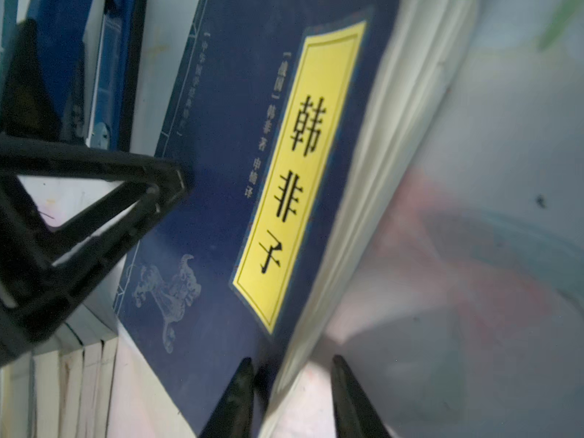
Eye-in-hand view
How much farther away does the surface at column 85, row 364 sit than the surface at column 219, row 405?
8.5 cm.
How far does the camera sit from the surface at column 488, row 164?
7.9 cm.
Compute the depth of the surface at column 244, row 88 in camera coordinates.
11.1 cm.
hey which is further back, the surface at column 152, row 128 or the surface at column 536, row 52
The surface at column 152, row 128.
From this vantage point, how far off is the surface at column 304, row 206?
8.2 cm.
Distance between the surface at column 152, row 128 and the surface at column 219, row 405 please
15.3 cm.
